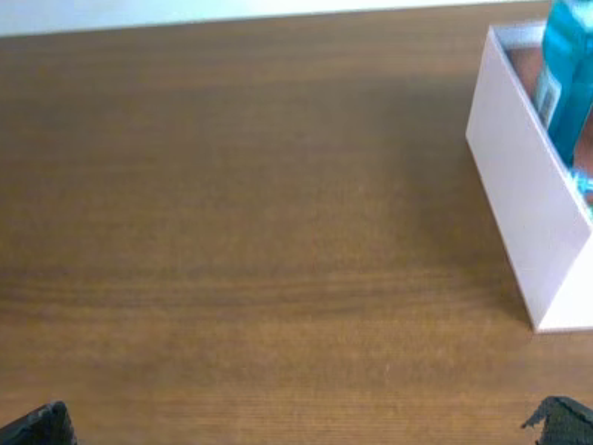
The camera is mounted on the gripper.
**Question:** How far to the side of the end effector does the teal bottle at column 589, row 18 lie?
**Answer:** 5.8 in to the right.

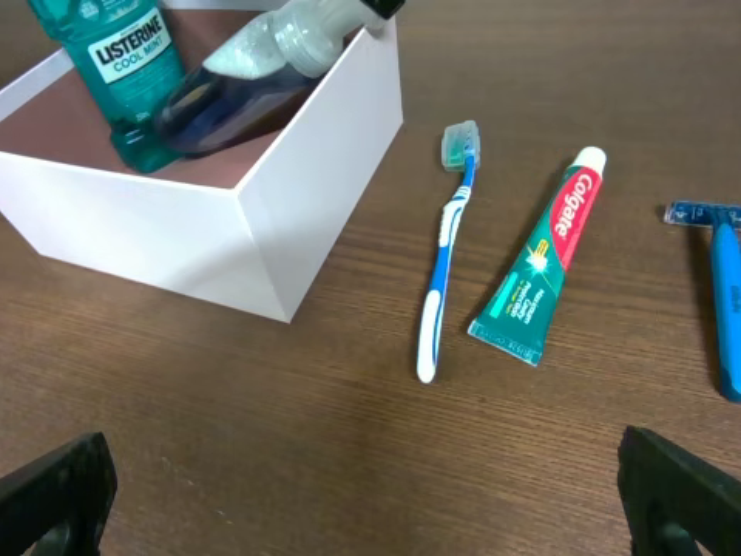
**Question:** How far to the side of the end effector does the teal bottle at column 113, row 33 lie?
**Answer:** 6.0 in to the left.

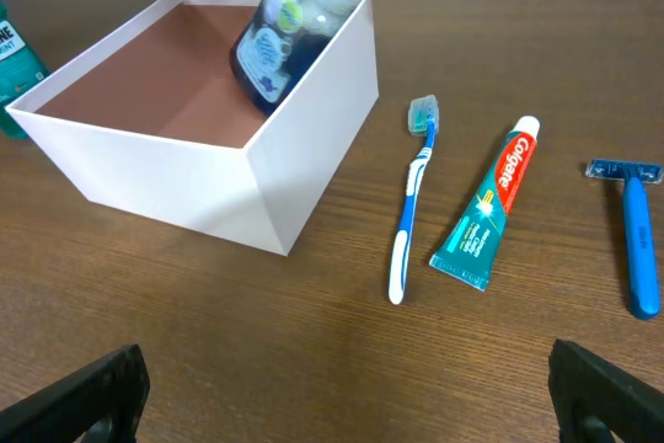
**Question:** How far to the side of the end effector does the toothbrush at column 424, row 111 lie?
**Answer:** 2.7 in to the right.

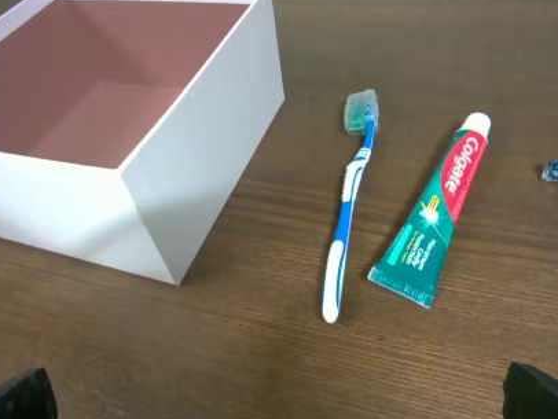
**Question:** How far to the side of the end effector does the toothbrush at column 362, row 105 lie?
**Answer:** 2.6 in to the right.

